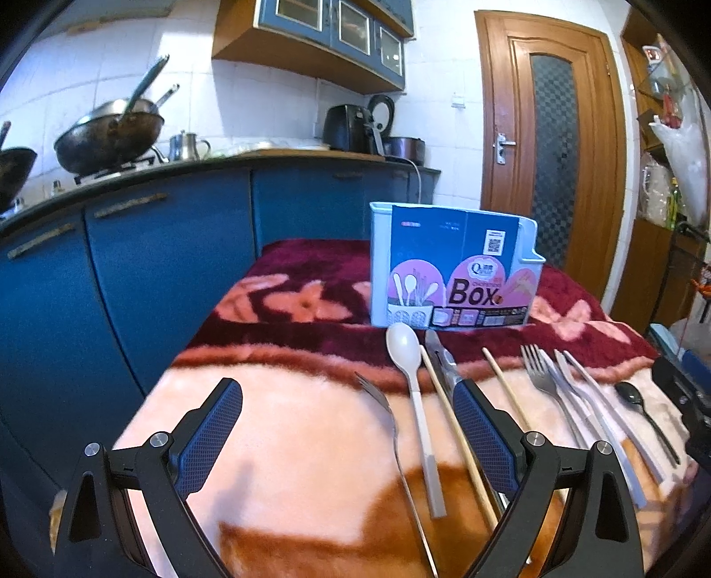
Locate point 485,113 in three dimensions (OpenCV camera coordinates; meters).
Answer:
(0.740, -1.040, 1.090)

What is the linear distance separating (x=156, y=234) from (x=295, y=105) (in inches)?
43.17

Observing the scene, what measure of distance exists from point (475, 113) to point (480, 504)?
66.40 inches

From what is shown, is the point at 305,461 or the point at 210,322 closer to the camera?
the point at 305,461

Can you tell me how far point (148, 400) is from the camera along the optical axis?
6.40 inches

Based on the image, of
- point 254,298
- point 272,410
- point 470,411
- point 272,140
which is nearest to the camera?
point 470,411

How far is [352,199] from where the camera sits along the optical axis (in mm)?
884

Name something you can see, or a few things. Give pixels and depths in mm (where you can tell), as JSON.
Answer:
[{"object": "wooden chopstick", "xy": [460, 432]}, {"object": "white spoon", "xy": [416, 400], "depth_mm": 168}, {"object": "metal fork", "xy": [395, 437], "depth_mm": 150}, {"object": "black spoon", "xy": [645, 414]}]

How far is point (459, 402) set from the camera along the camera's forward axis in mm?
101

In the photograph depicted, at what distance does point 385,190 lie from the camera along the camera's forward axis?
3.404 feet

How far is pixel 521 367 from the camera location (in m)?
0.20

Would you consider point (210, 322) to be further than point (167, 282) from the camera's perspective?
No

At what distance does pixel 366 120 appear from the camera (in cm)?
106.4

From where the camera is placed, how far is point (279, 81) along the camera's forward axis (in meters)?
0.96

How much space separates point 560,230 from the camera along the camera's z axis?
1.13 m

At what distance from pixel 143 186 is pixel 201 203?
5.34 inches

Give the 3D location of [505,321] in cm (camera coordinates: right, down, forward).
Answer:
(16.8, 1.9, 26.2)

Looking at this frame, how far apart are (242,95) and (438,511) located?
4.403 feet
